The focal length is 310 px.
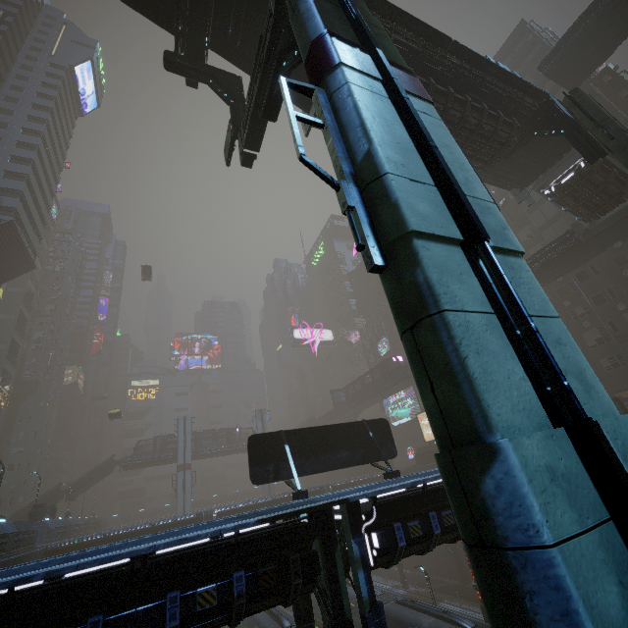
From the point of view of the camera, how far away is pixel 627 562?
2.17 m

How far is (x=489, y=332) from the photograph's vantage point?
116 inches

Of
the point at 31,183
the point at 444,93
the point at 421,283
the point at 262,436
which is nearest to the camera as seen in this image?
the point at 421,283

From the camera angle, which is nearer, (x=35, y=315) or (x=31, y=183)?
(x=31, y=183)

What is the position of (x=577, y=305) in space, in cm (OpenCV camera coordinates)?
(2992, -95, 3566)

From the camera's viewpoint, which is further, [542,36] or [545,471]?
[542,36]

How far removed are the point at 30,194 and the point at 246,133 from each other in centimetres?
4631

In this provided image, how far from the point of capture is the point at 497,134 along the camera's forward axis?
18047mm

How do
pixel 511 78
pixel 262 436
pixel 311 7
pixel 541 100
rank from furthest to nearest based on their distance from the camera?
pixel 541 100 > pixel 511 78 > pixel 262 436 > pixel 311 7

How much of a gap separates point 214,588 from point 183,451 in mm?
54216

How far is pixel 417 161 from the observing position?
4.14m

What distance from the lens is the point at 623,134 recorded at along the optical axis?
1383 centimetres

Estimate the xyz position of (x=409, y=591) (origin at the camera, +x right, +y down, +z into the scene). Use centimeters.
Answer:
(1075, 3115, 3528)

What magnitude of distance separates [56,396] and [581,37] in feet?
346

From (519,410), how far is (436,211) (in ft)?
7.43

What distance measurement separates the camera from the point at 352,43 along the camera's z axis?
547cm

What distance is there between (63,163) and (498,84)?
6448 centimetres

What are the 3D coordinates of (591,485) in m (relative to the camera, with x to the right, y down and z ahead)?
(2.12, 1.31, 2.40)

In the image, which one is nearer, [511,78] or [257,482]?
[257,482]

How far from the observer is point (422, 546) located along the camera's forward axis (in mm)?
9281

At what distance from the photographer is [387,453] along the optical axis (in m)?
16.2

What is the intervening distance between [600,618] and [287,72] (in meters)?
12.3

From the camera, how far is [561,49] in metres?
27.6
